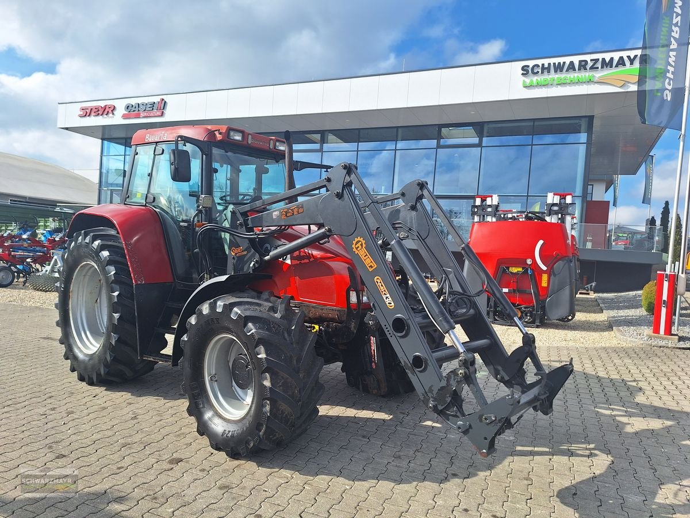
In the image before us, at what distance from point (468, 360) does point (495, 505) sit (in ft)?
3.01

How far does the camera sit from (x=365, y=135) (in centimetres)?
2211

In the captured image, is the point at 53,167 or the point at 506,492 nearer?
the point at 506,492

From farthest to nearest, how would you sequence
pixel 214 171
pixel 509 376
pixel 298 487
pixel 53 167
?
1. pixel 53 167
2. pixel 214 171
3. pixel 509 376
4. pixel 298 487

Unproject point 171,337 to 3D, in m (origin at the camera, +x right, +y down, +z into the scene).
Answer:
(-2.67, 1.21, 7.99)

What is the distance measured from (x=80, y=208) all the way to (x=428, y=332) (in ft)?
103

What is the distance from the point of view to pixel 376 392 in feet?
17.1

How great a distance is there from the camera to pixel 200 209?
482 cm

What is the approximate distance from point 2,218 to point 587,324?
3147 centimetres

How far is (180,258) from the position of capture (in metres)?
5.08

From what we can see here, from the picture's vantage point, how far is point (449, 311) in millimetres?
4055

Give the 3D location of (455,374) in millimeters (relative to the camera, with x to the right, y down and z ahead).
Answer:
(699, 732, 3287)

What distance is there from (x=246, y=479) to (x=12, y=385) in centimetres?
322

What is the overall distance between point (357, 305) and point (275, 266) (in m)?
0.84

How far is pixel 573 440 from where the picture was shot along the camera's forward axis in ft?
14.5

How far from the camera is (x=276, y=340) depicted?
3.52m

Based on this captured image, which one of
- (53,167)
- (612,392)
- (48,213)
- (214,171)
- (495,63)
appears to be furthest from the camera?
(53,167)

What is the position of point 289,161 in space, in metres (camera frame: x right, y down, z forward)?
(-0.56, -0.98, 5.21)

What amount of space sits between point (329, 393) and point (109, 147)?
26.6 m

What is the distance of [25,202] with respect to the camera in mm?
37500

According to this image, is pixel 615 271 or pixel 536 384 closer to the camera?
pixel 536 384

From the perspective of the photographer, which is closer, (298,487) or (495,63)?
(298,487)

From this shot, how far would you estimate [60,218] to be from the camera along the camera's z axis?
20.3 m
